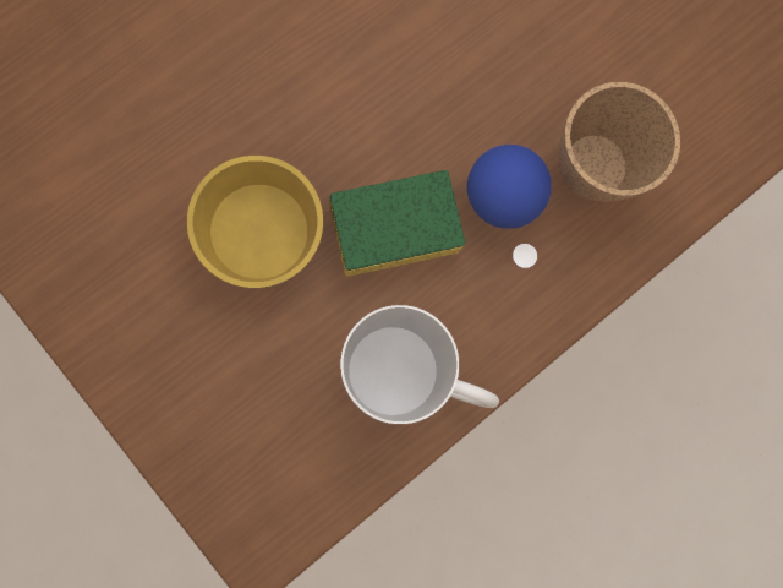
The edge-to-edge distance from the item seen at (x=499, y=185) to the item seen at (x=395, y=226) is 1.1 cm.
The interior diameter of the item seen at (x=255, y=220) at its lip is 9.5 cm.
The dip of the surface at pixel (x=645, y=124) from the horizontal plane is 79°.
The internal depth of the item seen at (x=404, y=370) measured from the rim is 7.8 cm.
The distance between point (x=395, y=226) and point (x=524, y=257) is 11.4 cm.
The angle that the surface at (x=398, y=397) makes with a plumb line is 90°.
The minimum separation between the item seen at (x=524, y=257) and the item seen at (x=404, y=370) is 9.7 cm.
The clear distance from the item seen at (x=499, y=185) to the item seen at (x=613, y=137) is 1.1 cm.
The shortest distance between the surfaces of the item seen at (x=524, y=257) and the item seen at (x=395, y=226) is 4.4 cm.
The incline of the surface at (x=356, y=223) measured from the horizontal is 0°.
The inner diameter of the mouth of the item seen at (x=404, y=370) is 8.1 cm.
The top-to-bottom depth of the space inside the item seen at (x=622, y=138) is 7.4 cm.
